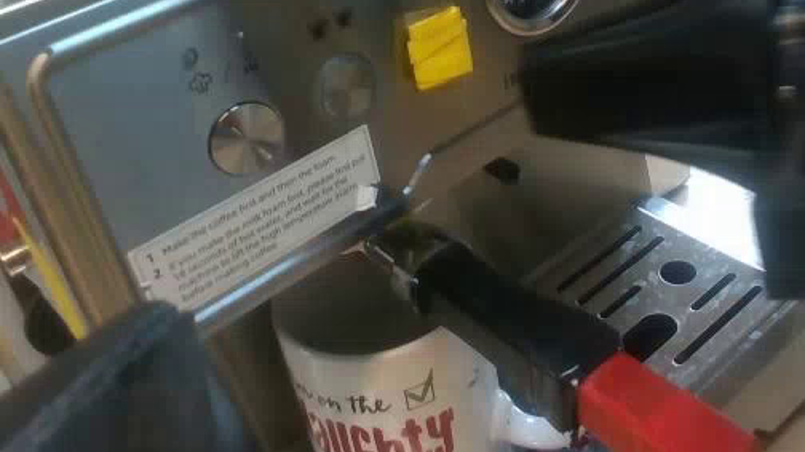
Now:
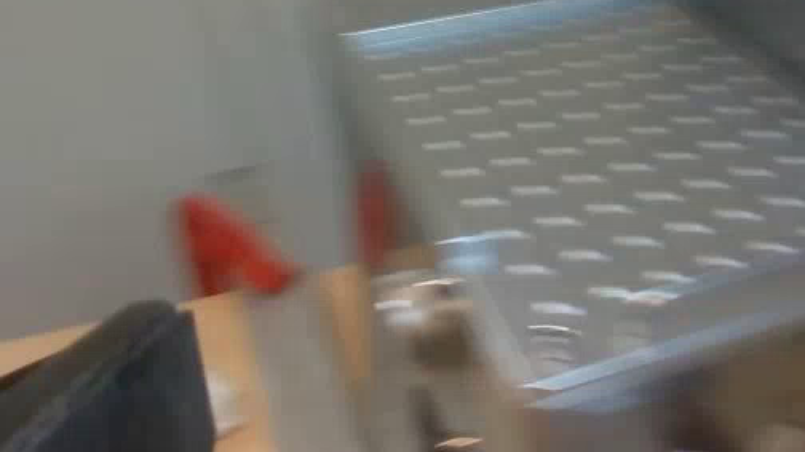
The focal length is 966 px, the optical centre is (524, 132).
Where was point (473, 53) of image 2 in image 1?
out of view
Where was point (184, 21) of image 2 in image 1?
out of view
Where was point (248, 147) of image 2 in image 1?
out of view
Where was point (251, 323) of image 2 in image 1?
out of view
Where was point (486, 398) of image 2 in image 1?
out of view
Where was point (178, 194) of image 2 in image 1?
out of view
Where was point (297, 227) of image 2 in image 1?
out of view
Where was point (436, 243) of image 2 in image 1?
out of view
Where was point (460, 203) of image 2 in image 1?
out of view
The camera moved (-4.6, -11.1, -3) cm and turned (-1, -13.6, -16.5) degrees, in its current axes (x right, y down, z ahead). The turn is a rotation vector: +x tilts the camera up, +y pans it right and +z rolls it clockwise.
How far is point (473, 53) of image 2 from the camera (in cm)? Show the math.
Match in image 1: out of view, so can't triangulate
Depth by eye ~ 39.0 cm
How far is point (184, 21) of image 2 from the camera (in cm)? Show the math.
Match in image 1: out of view, so can't triangulate
Depth by eye ~ 63.8 cm
